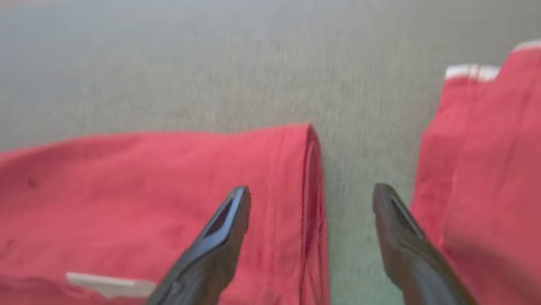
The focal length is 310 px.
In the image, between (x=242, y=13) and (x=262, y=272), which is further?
(x=242, y=13)

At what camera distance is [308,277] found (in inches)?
5.10

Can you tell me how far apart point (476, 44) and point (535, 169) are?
12.6 cm

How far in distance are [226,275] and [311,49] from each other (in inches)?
7.18

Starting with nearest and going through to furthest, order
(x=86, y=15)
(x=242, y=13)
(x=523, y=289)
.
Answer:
(x=523, y=289) → (x=242, y=13) → (x=86, y=15)

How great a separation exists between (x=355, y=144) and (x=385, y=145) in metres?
0.016

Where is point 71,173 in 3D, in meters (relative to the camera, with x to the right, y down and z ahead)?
(-0.112, 0.012, 0.187)

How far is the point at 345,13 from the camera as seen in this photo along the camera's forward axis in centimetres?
24.5

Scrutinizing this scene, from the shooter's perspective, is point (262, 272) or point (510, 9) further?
point (510, 9)

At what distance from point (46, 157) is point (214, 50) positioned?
132 mm

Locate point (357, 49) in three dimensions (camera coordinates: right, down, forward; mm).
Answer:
(61, -72, 215)

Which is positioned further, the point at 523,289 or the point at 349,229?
the point at 349,229

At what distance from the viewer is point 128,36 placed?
11.63 inches

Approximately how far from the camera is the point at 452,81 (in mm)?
168

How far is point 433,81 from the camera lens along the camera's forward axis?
18.4 centimetres

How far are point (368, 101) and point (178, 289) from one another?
0.506ft

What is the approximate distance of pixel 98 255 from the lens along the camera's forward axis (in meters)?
0.148

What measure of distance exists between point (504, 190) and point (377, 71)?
0.116 meters

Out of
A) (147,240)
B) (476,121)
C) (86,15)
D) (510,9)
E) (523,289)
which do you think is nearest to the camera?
(523,289)

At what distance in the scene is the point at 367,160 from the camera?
165mm

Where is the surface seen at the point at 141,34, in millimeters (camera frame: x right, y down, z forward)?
(-112, -104, 291)

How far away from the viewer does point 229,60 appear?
0.238 m

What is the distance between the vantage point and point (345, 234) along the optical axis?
14.8cm
